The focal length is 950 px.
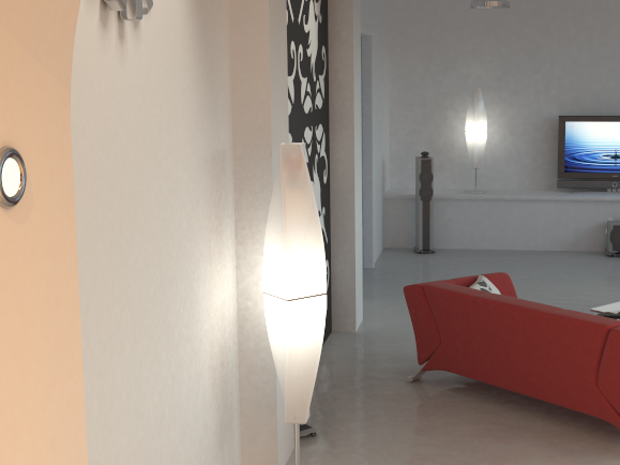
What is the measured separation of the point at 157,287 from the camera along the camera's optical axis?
12.5 feet

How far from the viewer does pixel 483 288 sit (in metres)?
6.22

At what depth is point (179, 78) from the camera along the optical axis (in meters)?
4.01

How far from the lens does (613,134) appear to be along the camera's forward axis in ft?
36.1

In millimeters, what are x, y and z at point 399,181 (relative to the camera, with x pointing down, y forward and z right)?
(-637, 11827, 1127)

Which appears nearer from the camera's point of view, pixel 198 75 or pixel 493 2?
pixel 198 75

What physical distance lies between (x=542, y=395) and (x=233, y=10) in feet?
9.41

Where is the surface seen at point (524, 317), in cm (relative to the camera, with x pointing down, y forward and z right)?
(50, 552, 126)

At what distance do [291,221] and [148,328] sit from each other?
1.01 m

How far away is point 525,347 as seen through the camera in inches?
220

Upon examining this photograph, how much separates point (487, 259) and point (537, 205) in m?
1.00

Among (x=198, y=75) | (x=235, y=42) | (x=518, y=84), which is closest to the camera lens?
(x=198, y=75)

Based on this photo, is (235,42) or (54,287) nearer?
(54,287)

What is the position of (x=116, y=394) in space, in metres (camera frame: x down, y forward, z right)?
(0.57, 3.43, -0.68)

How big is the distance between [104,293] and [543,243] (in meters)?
8.44

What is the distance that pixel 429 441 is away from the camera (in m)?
5.47

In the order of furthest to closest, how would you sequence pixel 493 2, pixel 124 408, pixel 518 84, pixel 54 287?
pixel 518 84 → pixel 493 2 → pixel 124 408 → pixel 54 287

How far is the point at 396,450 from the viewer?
5.37m

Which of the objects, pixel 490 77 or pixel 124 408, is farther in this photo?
pixel 490 77

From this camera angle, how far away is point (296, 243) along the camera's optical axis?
4491 mm

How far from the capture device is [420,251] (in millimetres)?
11086

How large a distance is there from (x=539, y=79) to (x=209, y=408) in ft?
26.1

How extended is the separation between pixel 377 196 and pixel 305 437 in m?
5.36
